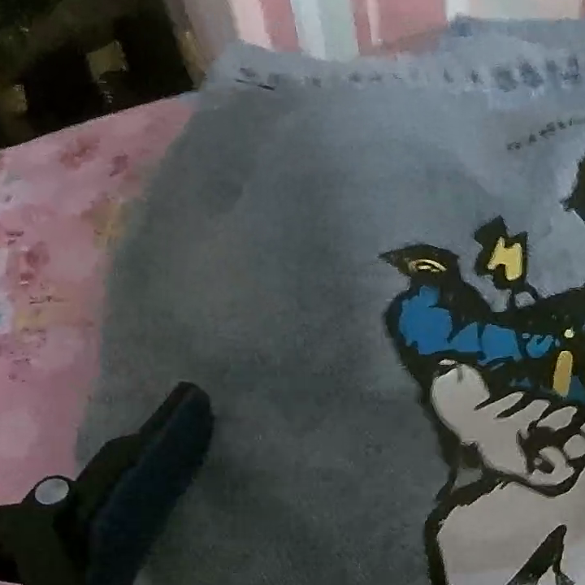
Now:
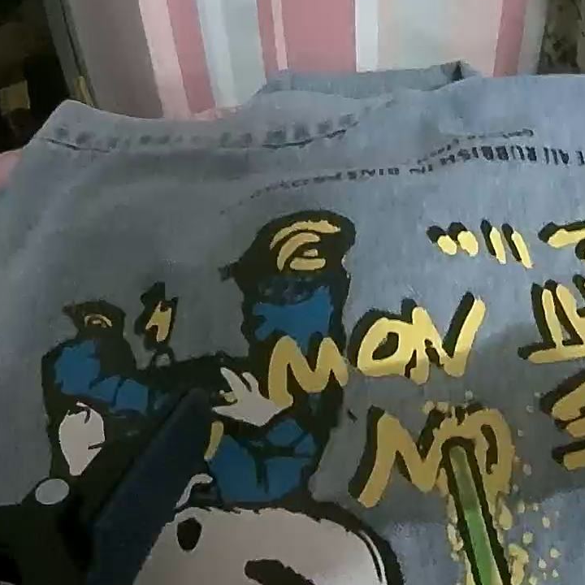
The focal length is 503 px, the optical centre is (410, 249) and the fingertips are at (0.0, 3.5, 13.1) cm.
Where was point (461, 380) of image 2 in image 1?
out of view
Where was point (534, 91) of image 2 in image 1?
out of view
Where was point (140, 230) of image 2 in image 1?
[436, 165]
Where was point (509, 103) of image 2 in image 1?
out of view
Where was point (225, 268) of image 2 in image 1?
[565, 200]
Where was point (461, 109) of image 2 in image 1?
out of view
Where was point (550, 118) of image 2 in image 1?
out of view
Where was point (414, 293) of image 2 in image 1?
out of view
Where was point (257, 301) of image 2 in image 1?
out of view
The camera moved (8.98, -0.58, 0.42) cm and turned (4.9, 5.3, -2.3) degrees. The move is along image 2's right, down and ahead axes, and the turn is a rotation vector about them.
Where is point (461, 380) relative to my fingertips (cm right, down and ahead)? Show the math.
Same point in image 1: out of view, so can't triangulate
Depth ≈ 12.5 cm
Right of the camera = (x - centre x) * depth / focal length = (461 - 410) * 12.5 / 503 = 1.3 cm
Down from the camera = (y - centre y) * depth / focal length = (380 - 249) * 12.5 / 503 = 3.3 cm
Offset = (right, down, depth) - fingertips = (1.3, 3.3, 12.5) - (0.0, 3.5, 13.1) = (1.3, -0.2, -0.6) cm
Would the fingertips close on that exact spot? yes
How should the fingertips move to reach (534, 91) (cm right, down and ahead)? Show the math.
Same point in image 1: out of view, so can't triangulate
Depth ≈ 19.7 cm
Right of the camera ≈ 5.1 cm
Down from the camera ≈ -6.5 cm
Offset = (right, down, depth) - fingertips = (5.1, -6.5, 19.7) - (0.0, 3.5, 13.1) = (5.1, -10.0, 6.6) cm
Would the fingertips close on that exact spot? no
